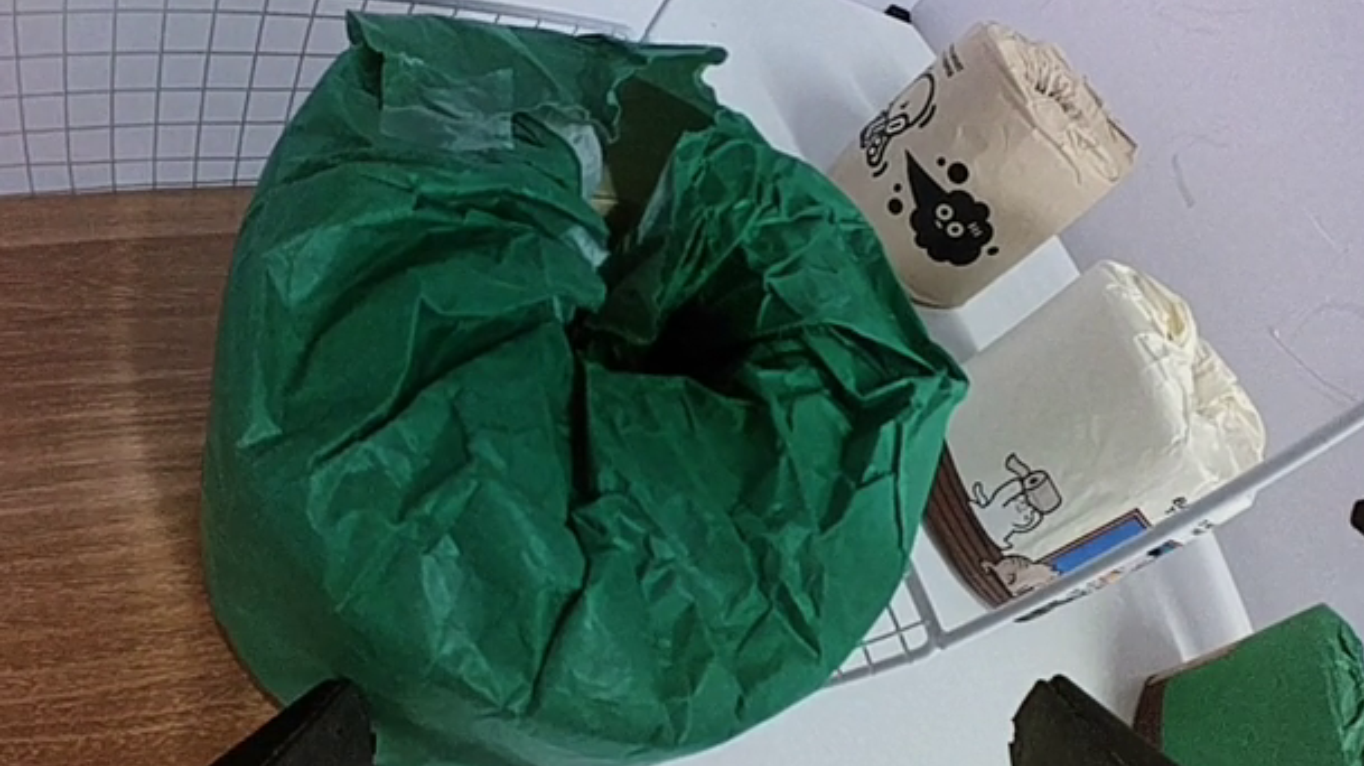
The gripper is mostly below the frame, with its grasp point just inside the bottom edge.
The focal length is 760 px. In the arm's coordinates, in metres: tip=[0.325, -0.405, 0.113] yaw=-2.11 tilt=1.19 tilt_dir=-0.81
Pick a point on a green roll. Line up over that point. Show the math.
Green roll: at (1286, 724)
Spot straight below the gripper: (694, 738)
Gap right in the picture ≈ 0.327 m
Gap up in the picture ≈ 0.000 m
Picture right, in the arm's axes = (cos(yaw), sin(yaw)) = (cos(-2.11), sin(-2.11)) = (-0.513, -0.858)
Picture up, in the arm's axes = (-sin(yaw), cos(yaw)) = (0.858, -0.513)
Move = gap right · picture right + gap up · picture up = 0.327 · (-0.513, -0.858) + 0.000 · (0.858, -0.513) = (-0.168, -0.281) m
Target = tip + move = (0.325, -0.405) + (-0.168, -0.281) = (0.157, -0.686) m
Distance to move = √((-0.168)² + (-0.281)²) = 0.327 m
Already lined up (within 0.02 m)? 0.327 ≥ 0.02, so no
